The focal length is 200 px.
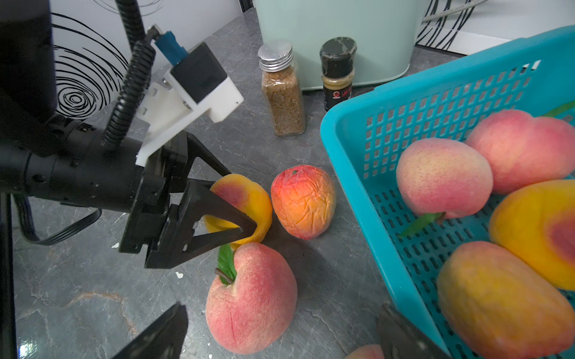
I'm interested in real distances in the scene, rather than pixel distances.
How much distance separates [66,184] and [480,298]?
0.28m

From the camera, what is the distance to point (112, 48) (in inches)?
19.58

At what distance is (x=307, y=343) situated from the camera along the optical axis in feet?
0.62

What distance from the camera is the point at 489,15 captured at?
322mm

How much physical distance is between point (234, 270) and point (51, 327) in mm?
264

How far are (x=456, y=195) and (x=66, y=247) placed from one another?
1.605 ft

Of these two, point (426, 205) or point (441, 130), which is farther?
point (441, 130)

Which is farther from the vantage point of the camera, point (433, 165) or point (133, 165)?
point (433, 165)

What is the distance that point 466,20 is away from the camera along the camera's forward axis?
343 mm

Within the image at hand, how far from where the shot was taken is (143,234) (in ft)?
0.47

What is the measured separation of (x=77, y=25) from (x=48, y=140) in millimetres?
533

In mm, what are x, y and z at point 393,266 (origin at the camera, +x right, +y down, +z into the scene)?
(63, 46, 113)

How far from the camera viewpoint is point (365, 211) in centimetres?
13.1

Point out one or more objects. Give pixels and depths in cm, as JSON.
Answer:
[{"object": "green leaf", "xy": [226, 261], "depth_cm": 18.5}]

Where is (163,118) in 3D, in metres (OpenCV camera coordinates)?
(-0.089, -0.043, 0.152)

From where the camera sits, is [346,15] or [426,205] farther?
[346,15]

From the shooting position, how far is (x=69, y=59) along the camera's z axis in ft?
1.51

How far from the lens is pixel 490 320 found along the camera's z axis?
12.6 centimetres
